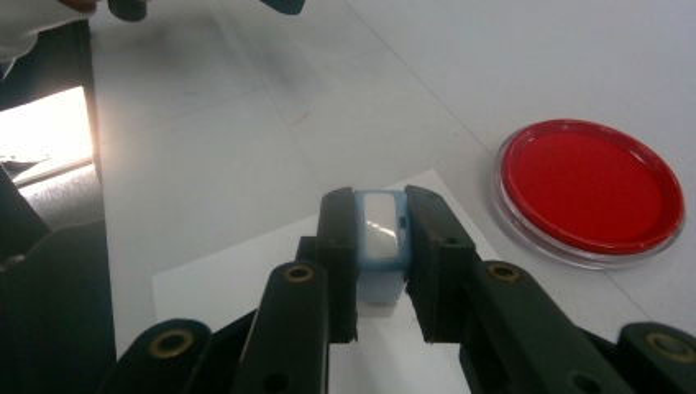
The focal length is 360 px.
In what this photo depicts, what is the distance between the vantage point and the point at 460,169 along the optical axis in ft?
0.623

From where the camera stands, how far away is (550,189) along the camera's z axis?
16.5cm

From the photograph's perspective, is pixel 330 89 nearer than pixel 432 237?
No

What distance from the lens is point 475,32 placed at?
260mm

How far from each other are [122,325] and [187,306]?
28 mm

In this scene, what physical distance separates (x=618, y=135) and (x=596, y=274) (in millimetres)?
73

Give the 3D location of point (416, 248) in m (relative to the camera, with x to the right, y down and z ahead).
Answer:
(0.016, 0.013, 0.085)

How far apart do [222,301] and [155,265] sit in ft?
0.133

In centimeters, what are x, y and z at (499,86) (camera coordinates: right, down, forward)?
(9.7, -7.0, 22.5)

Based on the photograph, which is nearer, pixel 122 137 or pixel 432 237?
pixel 432 237

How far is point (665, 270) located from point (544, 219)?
57 millimetres

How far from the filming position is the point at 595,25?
0.256 meters

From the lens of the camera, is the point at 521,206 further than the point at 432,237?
Yes

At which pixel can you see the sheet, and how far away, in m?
[238, 278], 0.162 m

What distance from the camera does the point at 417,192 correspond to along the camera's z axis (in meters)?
0.096

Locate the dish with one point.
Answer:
[591, 191]

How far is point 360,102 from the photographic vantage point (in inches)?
8.81

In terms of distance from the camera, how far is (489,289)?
65mm

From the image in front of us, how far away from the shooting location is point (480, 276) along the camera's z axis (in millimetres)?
69
